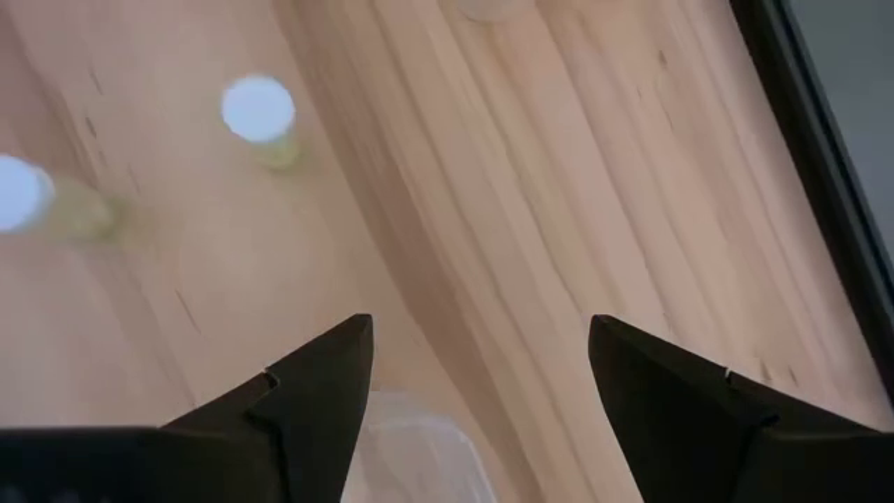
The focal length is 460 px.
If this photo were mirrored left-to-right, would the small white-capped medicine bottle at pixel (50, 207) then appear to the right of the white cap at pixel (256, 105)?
Yes.
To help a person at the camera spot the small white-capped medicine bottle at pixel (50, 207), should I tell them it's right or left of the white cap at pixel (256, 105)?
Left.
